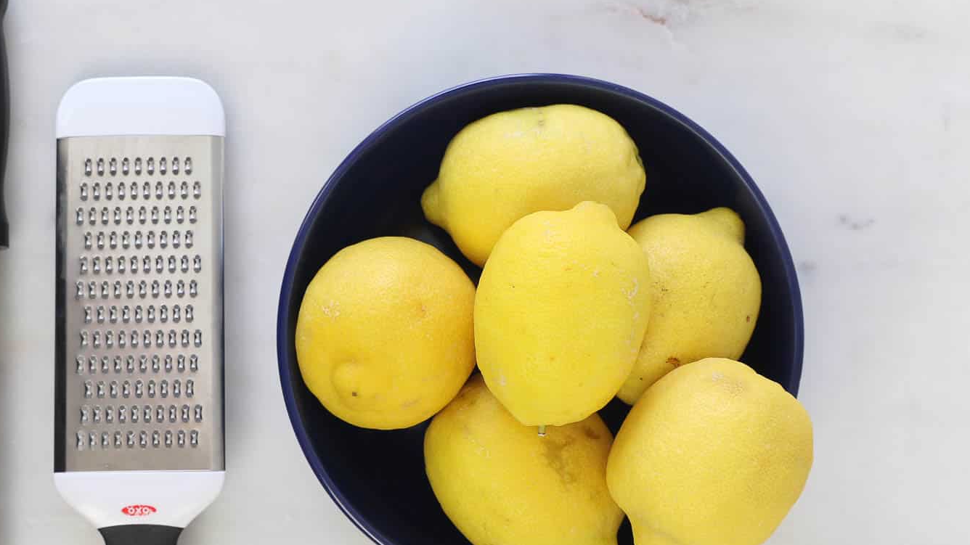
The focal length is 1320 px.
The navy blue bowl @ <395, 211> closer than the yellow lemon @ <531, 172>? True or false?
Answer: false
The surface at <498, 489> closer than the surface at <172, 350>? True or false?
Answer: true
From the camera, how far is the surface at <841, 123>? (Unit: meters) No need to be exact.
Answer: 0.59
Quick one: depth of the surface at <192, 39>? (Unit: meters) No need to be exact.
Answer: 0.59
